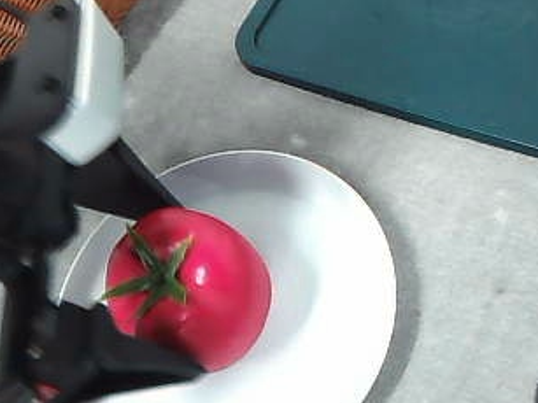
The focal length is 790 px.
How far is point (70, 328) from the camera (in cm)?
31.0
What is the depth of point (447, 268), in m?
0.398
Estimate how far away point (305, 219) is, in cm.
42.8
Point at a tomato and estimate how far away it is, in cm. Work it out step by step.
Pixel: (186, 277)
Endpoints: (115, 250), (265, 318)
Size in the image = sqrt((265 - 115)^2 + (318 - 250)^2) = 165 px
Physical size: about 7.7 cm
Distance = focal length * physical size / size in the image = 790 * 7.7 / 165 = 36.9 cm
